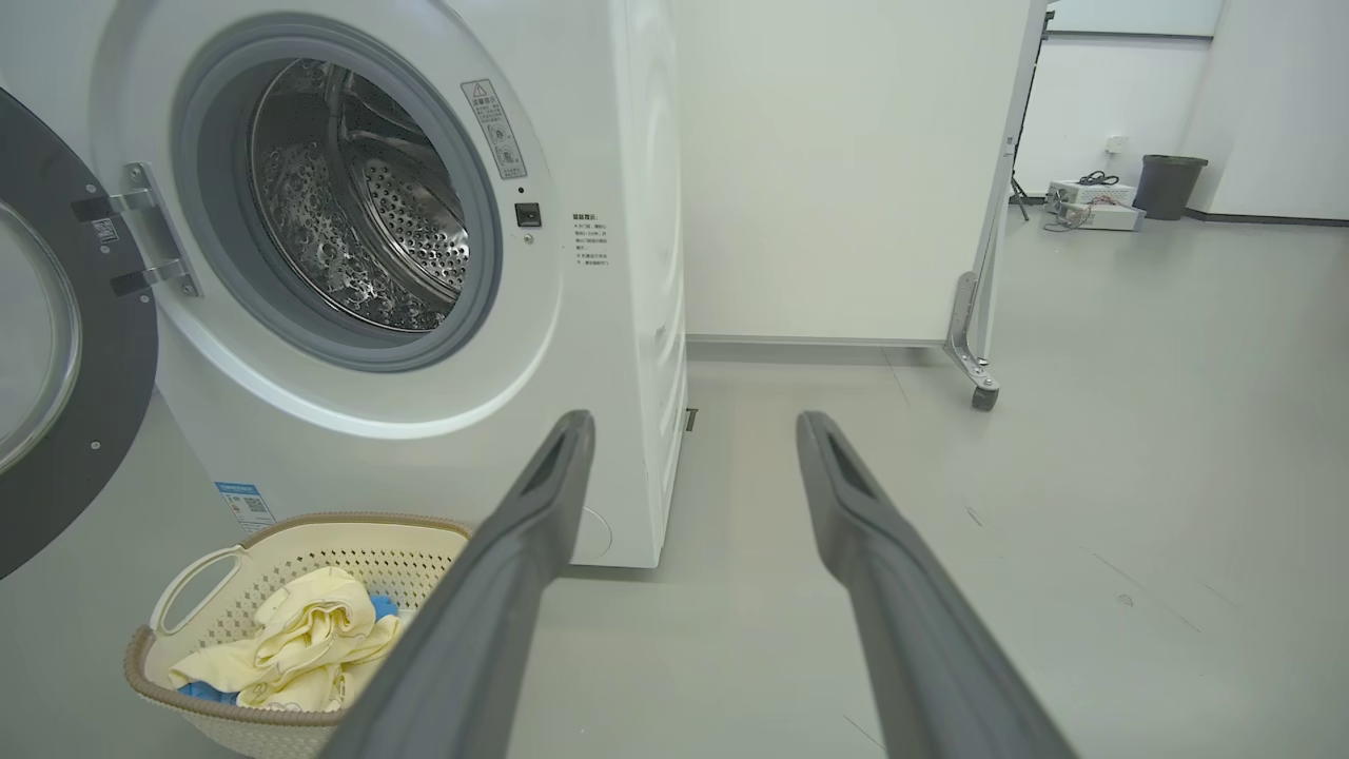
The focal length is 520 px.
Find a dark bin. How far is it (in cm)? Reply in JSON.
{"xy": [1168, 180], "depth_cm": 239.3}
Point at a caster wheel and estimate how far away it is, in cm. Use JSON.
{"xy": [985, 396], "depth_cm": 103.5}
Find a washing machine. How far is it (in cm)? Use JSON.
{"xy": [301, 267], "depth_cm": 60.6}
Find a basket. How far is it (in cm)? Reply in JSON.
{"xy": [395, 549], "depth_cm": 62.5}
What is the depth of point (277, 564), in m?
0.60
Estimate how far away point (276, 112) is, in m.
0.57
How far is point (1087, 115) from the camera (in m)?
2.61
